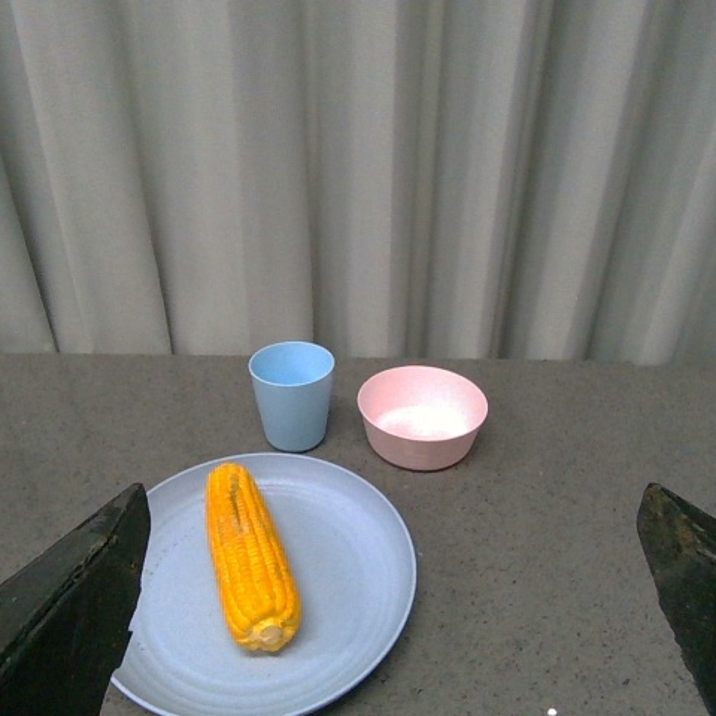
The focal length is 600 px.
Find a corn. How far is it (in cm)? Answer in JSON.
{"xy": [254, 578], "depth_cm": 37.1}
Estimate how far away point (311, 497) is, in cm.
49.4
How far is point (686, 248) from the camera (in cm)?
63.1
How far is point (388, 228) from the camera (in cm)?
64.1
